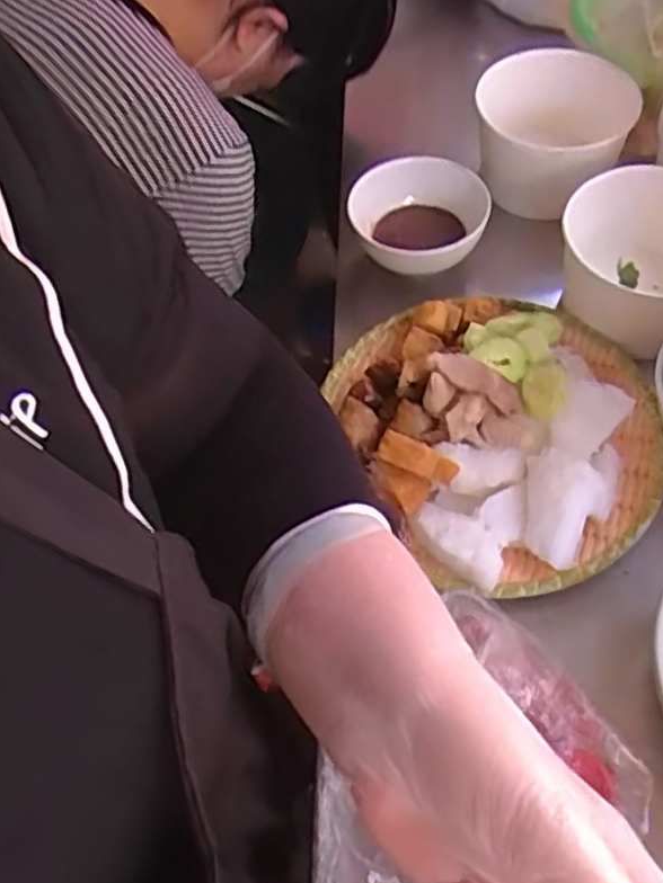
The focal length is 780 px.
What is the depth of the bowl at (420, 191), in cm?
64.6
